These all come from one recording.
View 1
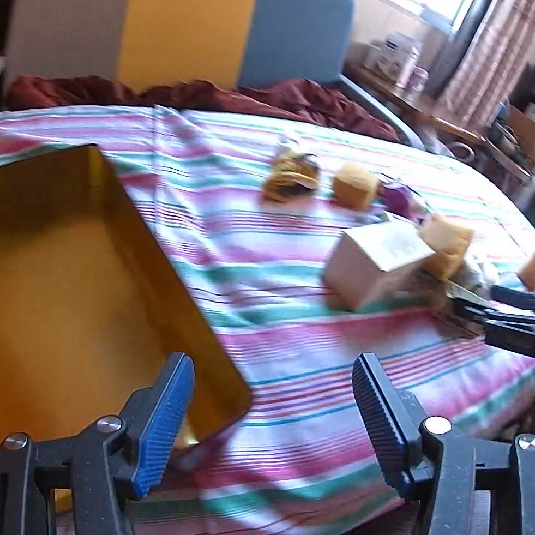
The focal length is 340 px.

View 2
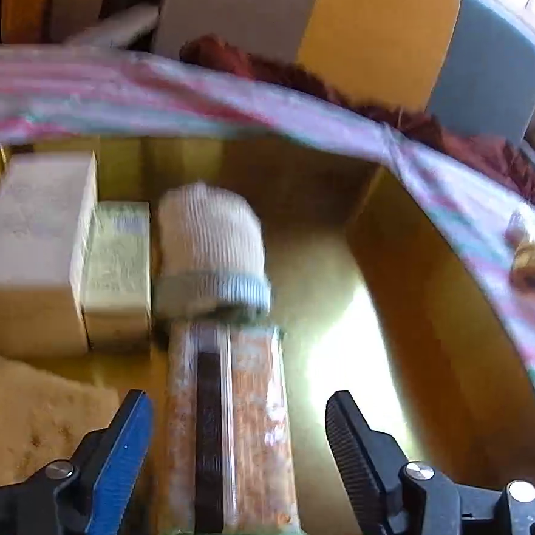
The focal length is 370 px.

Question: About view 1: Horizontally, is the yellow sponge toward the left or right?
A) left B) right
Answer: B

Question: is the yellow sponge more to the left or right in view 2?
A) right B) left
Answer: B

